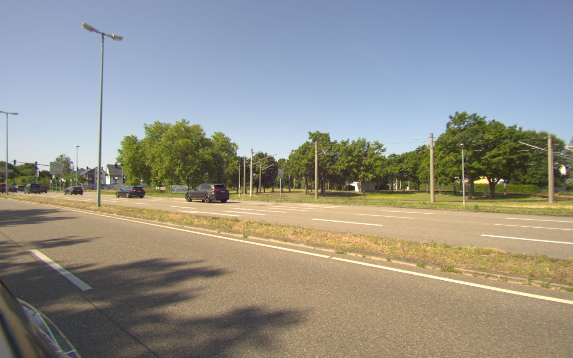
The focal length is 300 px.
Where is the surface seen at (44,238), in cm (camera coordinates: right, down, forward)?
(-653, 162, 819)

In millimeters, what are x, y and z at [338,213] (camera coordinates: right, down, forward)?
(3136, 1913, 16577)

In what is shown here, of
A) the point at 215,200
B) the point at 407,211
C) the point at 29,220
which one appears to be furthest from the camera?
the point at 215,200

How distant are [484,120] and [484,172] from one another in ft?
27.9

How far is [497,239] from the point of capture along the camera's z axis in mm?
7911

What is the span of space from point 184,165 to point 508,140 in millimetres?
52584

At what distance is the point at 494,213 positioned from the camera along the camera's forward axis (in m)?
17.0

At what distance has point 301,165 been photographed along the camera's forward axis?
47.5 metres

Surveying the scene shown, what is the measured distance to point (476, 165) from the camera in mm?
39245

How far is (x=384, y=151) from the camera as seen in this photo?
43.3m

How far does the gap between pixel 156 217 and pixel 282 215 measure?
5.65 meters

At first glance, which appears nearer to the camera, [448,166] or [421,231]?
[421,231]

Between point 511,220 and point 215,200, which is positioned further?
point 215,200

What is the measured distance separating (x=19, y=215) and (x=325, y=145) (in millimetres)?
38487

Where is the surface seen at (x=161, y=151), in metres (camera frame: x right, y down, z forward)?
(-21.91, -4.76, 54.29)

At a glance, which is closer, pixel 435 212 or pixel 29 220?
pixel 29 220

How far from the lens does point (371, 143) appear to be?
4063 centimetres

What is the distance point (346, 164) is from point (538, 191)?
61.9m

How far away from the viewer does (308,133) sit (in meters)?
50.6

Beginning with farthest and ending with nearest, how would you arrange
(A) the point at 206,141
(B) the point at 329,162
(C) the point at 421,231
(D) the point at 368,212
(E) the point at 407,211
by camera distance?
(A) the point at 206,141 > (B) the point at 329,162 > (E) the point at 407,211 > (D) the point at 368,212 > (C) the point at 421,231

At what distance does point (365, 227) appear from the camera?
33.2ft

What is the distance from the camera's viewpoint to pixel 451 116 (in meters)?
41.6

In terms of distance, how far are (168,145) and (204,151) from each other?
7920mm
